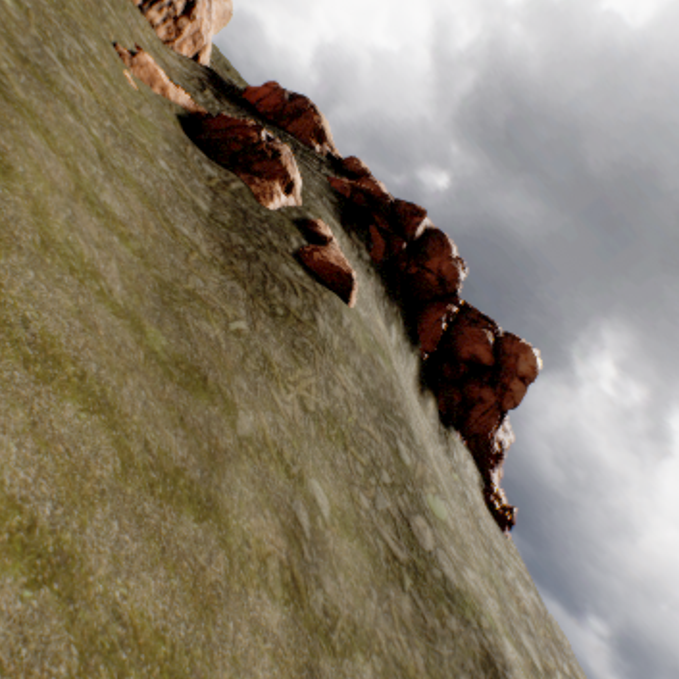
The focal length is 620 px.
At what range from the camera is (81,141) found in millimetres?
15527

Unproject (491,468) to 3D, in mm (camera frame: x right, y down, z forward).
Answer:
(10224, 8575, 42659)

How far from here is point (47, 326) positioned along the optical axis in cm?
980

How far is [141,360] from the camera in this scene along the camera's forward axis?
12.3m

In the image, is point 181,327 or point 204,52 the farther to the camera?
point 204,52

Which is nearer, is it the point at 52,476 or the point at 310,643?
the point at 52,476

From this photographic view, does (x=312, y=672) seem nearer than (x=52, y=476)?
No

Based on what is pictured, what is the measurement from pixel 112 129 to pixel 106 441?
12358 millimetres

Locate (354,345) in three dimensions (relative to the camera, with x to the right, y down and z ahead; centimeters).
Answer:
(56, 15, 2408)

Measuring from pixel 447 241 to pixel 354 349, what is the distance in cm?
1501

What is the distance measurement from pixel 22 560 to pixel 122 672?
202 cm

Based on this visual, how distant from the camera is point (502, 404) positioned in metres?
42.0

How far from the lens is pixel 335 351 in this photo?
73.0 ft

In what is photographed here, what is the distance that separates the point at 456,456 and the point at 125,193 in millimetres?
27376

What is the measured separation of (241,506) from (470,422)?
1218 inches

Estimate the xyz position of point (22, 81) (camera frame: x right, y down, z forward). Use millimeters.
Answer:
(-7521, -6126, 13988)

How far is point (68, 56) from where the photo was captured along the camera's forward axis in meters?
18.5

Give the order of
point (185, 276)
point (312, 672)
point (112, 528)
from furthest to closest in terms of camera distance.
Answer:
1. point (185, 276)
2. point (312, 672)
3. point (112, 528)

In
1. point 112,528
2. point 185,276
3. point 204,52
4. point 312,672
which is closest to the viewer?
point 112,528

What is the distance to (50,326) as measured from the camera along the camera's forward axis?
9.90 m

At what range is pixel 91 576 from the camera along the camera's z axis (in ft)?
26.6

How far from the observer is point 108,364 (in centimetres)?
1099

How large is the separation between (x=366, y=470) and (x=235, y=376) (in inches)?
262
